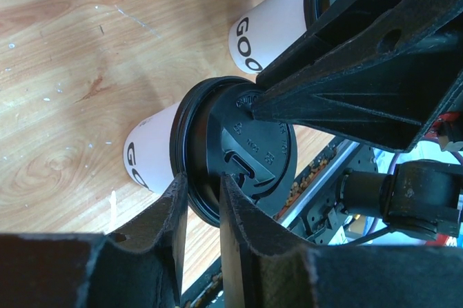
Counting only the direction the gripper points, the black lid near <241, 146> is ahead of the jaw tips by 2.2 centimeters.
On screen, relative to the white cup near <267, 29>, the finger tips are lower.
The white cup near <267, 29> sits 26.1 centimeters from the camera.
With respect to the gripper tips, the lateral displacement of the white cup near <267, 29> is 5.4 centimeters right.
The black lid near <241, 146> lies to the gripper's right.
